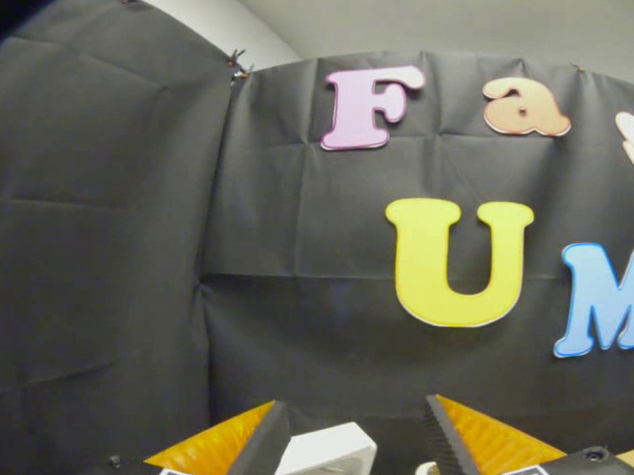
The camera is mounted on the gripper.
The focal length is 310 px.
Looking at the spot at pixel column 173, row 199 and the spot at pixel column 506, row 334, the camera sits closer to the spot at pixel column 506, row 334.
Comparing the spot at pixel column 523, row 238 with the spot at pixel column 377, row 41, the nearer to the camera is the spot at pixel column 523, row 238.
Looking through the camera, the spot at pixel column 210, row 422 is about 71.7 cm away.
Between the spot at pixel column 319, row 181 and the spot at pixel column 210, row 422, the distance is 85.4 cm.
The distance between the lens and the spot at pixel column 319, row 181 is 80.9 cm.
